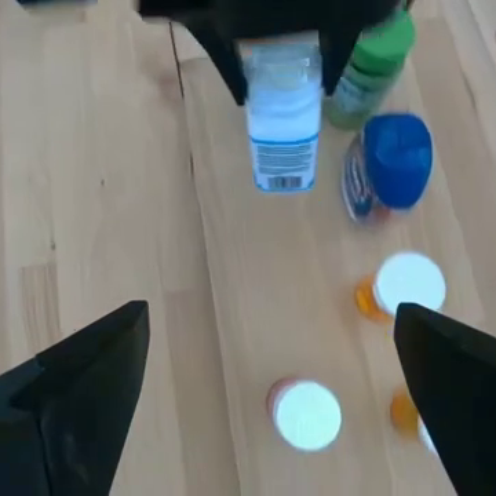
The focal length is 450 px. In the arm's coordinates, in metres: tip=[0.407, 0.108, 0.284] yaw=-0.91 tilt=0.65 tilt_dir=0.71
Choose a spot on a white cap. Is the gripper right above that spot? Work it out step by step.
White cap: at (409, 281)
Where the gripper would land: (254, 362)
Gap right in the image ≈ 0.103 m
Gap up in the image ≈ 0.049 m
Image right, in the arm's axes = (cos(yaw), sin(yaw)) = (cos(-0.91), sin(-0.91)) = (0.614, -0.790)
Image up, in the arm's axes = (-sin(yaw), cos(yaw)) = (0.790, 0.614)
Move = gap right × image right + gap up × image up = 0.103 × (0.614, -0.790) + 0.049 × (0.790, 0.614) = (0.102, -0.051) m
Goal = tip + move = (0.407, 0.108) + (0.102, -0.051) = (0.509, 0.057) m
Length of the move = √(0.102² + (-0.051)²) = 0.114 m
Lined up (within 0.02 m)? 0.114 ≥ 0.02, so no
